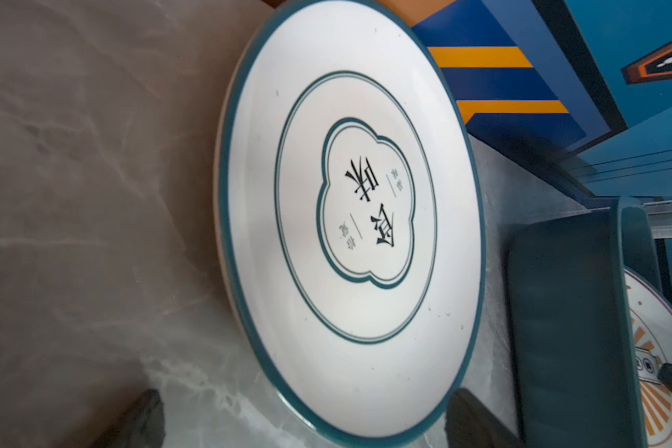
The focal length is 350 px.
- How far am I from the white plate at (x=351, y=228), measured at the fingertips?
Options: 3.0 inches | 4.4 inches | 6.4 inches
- 3.0 inches
